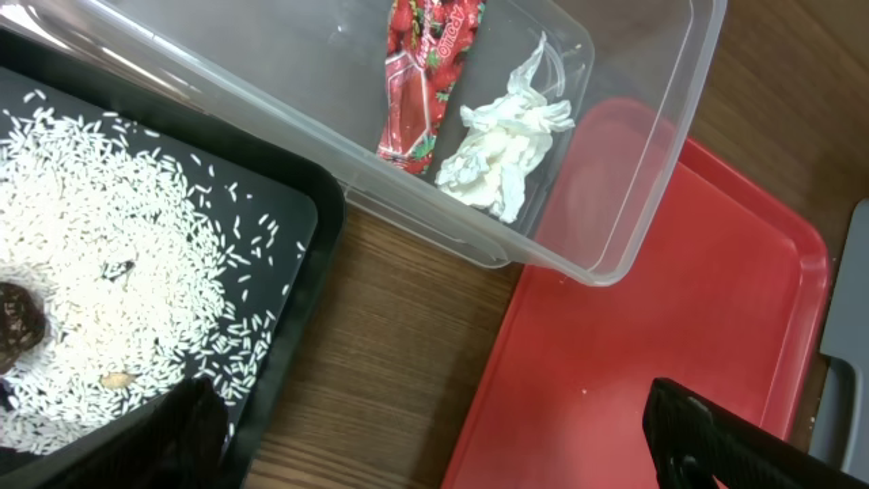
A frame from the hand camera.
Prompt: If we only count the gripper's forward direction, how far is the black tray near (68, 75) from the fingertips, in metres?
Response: About 0.137 metres, forward only.

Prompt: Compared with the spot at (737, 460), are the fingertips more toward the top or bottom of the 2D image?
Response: The fingertips are nearer the top of the 2D image than the spot at (737, 460).

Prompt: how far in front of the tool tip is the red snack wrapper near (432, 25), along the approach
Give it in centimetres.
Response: 22.6 centimetres forward.

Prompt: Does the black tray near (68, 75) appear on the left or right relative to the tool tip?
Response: Left for the black tray near (68, 75).

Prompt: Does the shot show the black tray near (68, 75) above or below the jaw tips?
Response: The black tray near (68, 75) appears above the jaw tips in the shot.

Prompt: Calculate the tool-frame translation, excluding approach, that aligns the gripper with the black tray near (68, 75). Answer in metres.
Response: It's 0.163 metres left and 0.055 metres up in the gripper's frame.

